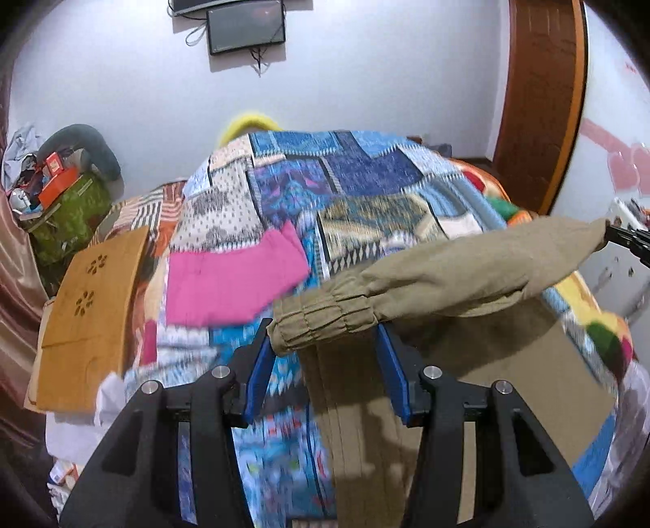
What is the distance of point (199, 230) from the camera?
0.468 meters

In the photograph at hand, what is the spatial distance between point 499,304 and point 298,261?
0.290 m

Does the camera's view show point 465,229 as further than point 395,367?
Yes

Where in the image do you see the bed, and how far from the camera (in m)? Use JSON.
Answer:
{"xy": [284, 195], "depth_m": 0.542}

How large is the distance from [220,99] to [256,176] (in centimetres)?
91.9

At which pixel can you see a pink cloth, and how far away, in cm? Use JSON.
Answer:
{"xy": [232, 280], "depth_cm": 37.9}

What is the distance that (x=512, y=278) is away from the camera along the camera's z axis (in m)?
0.108

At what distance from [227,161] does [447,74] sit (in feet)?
5.720

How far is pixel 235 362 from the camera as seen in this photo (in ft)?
0.262

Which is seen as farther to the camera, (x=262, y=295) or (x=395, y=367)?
(x=262, y=295)

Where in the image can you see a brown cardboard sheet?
(89, 301)

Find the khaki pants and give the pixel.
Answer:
[447, 276]

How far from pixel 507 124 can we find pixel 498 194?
1.931 m

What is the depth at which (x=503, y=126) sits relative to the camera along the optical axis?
1.575 metres

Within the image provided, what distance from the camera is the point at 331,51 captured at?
1.038 metres

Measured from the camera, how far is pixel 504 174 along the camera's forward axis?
5.828 feet

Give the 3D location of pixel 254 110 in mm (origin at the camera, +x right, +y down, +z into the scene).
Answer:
(-394, -842, 1167)

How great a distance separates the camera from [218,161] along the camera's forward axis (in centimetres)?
59.5

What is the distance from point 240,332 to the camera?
31.6 cm

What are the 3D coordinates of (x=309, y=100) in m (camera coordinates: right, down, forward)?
(-0.092, -0.935, 1.225)
